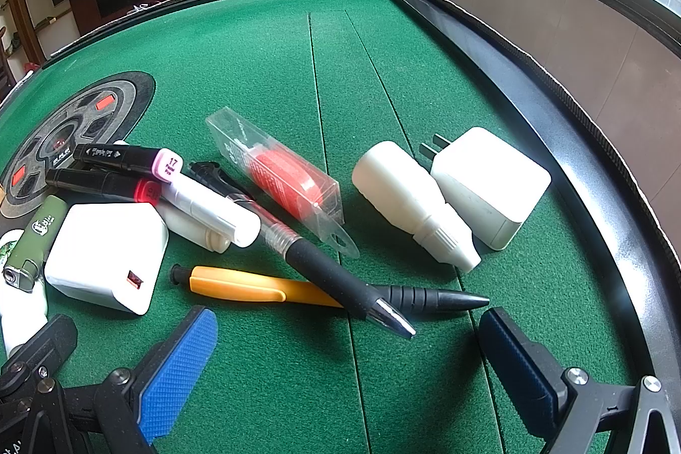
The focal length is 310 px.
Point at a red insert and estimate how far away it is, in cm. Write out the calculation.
Location: (280, 181)
Edge pixels: (272, 197), (303, 161)
Apparent size = √((303 − 272)² + (197 − 161)²) = 48 px
Real size ≈ 2.1 cm
Distance from the camera = focal length × real size ÷ apparent size = 310 × 2.1 ÷ 48 = 13.6 cm
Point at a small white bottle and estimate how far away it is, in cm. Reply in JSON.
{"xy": [416, 201], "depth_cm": 11.7}
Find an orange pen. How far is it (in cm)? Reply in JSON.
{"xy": [260, 287], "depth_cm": 11.1}
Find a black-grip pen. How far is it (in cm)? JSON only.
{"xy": [331, 272], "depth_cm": 10.5}
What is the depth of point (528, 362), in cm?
7.3
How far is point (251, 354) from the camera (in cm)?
10.5
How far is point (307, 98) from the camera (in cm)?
20.2
